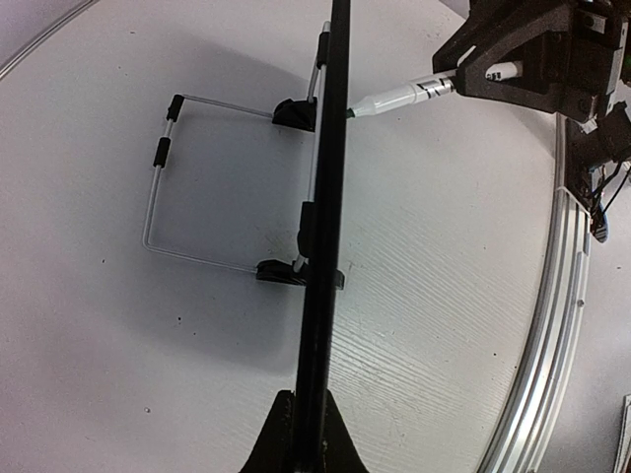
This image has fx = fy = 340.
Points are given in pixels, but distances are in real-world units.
[INFO] Distance (the spot at pixel (420,61), the spot at pixel (554,107)): 33.0cm
[INFO] viewer distance to the spot at pixel (49,260): 23.1cm
[INFO] camera-to-spot at pixel (557,360) distance: 32.6cm
[INFO] depth to the spot at pixel (513,322): 33.5cm
[INFO] distance from camera to the spot at pixel (16,260): 22.1cm
[INFO] farther from camera (the spot at pixel (486,64) vs the spot at pixel (554,107)): the spot at pixel (554,107)
[INFO] depth reading for the spot at pixel (420,61): 42.3cm
[INFO] distance from the spot at pixel (557,360) to the spot at pixel (16,260): 60.8cm
